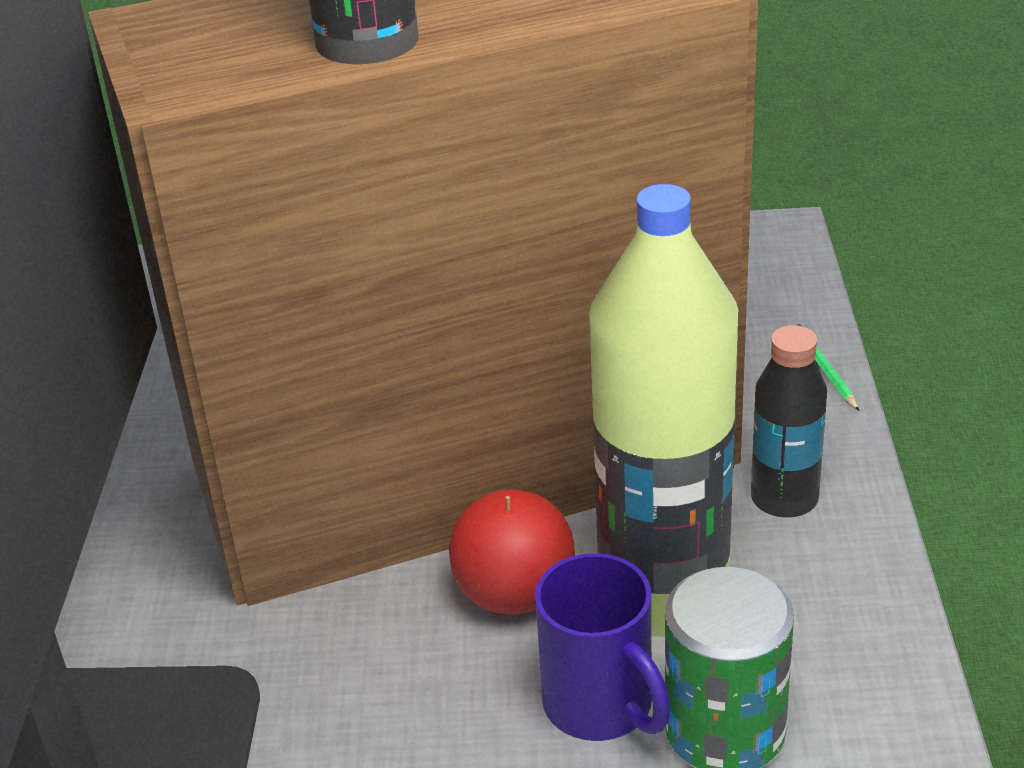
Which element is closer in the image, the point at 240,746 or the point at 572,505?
the point at 240,746

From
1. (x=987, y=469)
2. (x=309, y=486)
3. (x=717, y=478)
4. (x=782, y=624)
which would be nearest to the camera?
(x=782, y=624)

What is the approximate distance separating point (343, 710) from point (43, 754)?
0.660 ft

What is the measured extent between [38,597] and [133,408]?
43.6 centimetres

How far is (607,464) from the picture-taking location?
101.4 centimetres

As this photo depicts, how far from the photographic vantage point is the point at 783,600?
950mm

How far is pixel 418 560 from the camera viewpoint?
1151 millimetres

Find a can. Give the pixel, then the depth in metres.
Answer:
(728, 668), 0.926 metres

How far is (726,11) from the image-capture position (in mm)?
980

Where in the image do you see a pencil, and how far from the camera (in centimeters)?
(835,378), 127.3 centimeters

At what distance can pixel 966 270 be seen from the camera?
2.673 metres

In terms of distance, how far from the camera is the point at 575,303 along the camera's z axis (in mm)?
1069

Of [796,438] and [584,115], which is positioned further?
[796,438]

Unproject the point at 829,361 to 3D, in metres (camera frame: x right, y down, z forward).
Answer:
(0.253, -0.018, 1.304)

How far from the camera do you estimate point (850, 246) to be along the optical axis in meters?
2.747

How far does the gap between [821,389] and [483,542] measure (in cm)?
25.3

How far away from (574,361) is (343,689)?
0.264m

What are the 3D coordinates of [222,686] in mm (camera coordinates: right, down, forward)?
(-187, 195, 1056)

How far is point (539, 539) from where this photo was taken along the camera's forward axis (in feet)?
3.483
